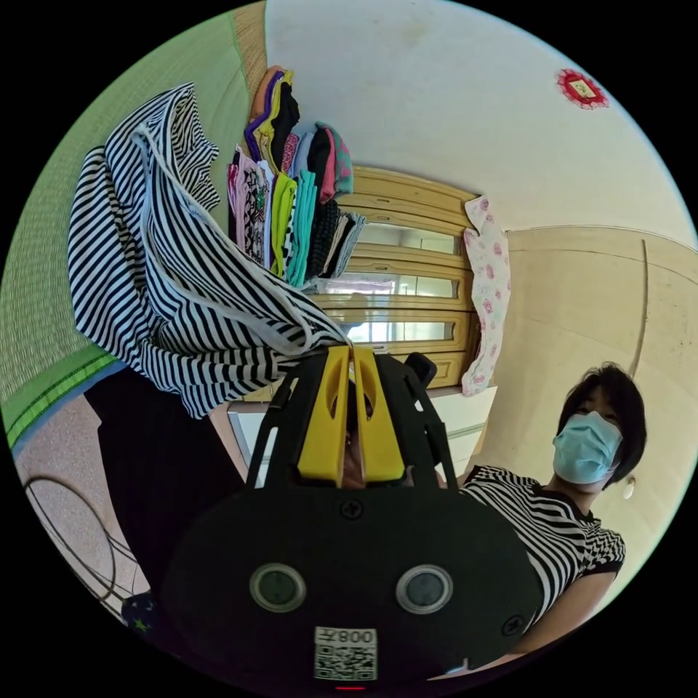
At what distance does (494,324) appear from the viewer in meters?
1.634

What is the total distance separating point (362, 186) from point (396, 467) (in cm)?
168.3

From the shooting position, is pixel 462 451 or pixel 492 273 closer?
pixel 492 273

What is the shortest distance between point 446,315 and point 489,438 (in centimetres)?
255.4

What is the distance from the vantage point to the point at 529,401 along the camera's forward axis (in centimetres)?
211.2

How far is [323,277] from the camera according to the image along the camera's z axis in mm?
1083

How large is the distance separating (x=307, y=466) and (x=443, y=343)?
1908 millimetres

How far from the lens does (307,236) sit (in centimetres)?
57.0

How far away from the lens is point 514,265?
6.925 ft

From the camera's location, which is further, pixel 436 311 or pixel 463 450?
pixel 463 450

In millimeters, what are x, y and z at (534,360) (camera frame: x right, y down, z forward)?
(2343, 59, 2017)

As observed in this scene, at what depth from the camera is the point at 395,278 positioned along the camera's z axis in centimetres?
149.9

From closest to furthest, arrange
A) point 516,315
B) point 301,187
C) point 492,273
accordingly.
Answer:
point 301,187 → point 492,273 → point 516,315

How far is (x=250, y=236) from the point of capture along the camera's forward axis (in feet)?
1.609

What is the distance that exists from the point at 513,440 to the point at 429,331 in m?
2.383

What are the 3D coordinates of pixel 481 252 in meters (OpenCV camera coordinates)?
(1.124, -0.903, 1.447)

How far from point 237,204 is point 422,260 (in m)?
1.412

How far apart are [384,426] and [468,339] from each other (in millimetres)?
2057

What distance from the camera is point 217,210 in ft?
1.191

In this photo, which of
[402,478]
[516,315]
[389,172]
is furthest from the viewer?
[516,315]

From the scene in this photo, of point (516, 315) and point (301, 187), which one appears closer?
point (301, 187)

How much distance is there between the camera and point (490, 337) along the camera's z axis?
163.7 cm

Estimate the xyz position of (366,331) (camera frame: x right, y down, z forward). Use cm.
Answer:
(10.4, -19.3, 160.2)
